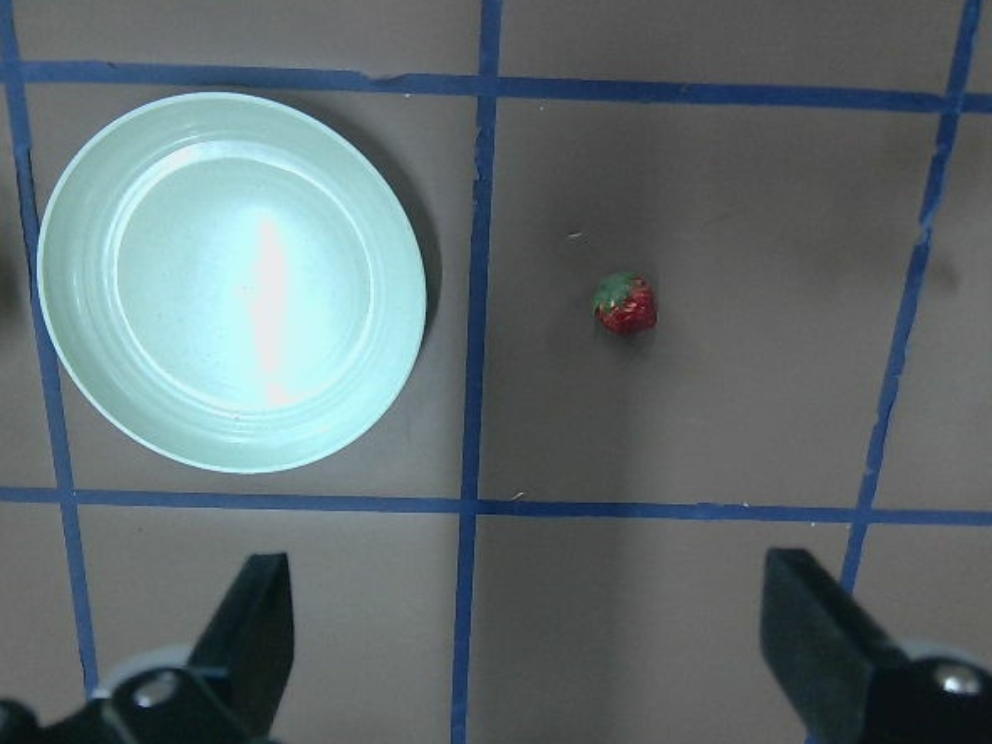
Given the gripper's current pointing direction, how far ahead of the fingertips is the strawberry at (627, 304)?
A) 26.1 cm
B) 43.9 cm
A)
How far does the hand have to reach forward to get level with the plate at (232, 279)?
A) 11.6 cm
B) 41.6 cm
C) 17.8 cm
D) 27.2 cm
D)
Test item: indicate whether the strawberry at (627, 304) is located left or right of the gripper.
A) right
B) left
A)
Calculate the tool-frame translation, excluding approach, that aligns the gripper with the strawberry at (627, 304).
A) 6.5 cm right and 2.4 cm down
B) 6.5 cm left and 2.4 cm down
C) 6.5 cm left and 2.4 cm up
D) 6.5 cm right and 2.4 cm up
D)
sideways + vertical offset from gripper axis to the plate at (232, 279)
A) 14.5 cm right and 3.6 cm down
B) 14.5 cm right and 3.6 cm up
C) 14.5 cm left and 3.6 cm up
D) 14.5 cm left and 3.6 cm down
C)
